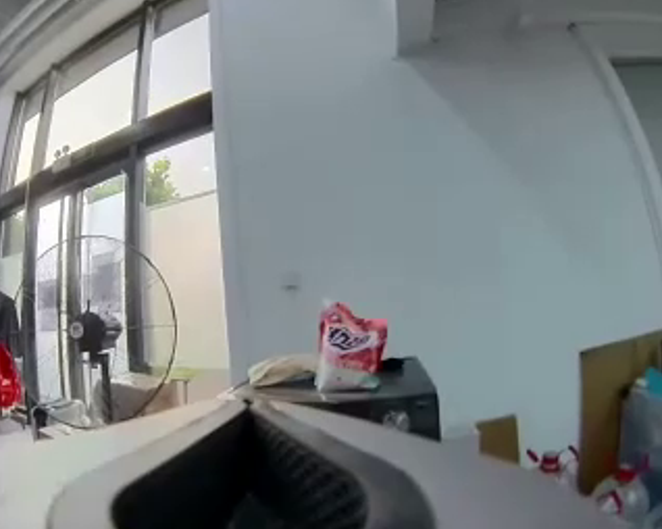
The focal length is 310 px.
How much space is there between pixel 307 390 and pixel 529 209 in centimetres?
131.8

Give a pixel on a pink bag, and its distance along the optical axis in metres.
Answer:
[350,340], 0.911 metres

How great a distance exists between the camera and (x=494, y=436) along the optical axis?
1.300 meters

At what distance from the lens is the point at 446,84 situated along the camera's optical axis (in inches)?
61.14

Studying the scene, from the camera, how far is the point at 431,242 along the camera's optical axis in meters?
1.501

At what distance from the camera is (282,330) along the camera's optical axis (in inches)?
61.95

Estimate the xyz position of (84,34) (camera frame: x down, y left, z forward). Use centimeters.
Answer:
(-279.7, 280.2, 245.9)

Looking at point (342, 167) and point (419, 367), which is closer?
point (419, 367)

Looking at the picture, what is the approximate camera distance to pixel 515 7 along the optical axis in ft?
4.673

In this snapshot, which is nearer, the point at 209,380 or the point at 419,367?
the point at 419,367

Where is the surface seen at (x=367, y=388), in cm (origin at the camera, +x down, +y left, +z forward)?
(33.3, -10.5, 83.6)

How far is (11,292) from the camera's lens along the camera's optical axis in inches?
94.97

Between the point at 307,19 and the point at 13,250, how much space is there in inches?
153.63

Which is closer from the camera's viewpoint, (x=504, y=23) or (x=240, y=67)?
(x=504, y=23)

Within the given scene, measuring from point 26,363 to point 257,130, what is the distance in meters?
3.165

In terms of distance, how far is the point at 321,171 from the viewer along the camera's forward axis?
1.621 metres

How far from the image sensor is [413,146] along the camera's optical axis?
155.5 centimetres

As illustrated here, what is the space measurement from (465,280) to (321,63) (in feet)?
4.700
